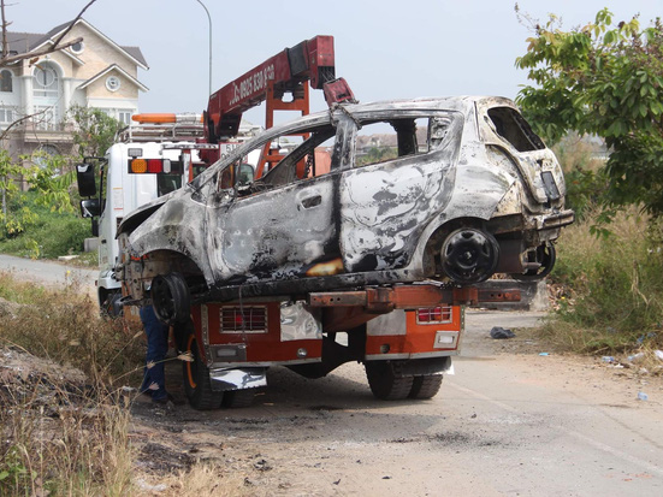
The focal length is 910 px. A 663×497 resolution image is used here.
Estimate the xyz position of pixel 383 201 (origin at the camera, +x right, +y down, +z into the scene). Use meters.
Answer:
(0.42, -0.38, 7.48)

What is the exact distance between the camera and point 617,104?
1114 cm

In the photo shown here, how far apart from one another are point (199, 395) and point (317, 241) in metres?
2.09

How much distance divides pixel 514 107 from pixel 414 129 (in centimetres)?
106

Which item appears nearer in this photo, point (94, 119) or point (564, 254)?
point (564, 254)

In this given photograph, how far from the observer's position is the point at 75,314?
10189 mm

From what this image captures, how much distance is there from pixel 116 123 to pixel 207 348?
42.8 metres

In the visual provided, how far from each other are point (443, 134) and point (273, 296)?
6.84ft

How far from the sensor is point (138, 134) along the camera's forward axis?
566 inches

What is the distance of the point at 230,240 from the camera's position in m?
8.12

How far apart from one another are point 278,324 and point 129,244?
1744mm

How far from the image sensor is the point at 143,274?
350 inches

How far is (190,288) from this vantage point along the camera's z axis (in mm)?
8829

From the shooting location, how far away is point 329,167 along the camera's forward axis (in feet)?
26.9

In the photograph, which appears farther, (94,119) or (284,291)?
(94,119)

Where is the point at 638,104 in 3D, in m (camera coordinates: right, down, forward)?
(3.65, -1.72, 10.89)

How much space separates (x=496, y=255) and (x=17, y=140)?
44.5 m

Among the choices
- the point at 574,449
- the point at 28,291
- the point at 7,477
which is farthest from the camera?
the point at 28,291

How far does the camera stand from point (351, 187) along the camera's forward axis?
299 inches

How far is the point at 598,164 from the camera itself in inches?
952

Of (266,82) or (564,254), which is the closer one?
(266,82)

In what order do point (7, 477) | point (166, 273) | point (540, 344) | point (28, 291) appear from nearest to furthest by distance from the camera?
point (7, 477) < point (166, 273) < point (540, 344) < point (28, 291)

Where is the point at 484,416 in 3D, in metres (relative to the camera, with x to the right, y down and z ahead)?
(1.39, 1.53, 8.33)
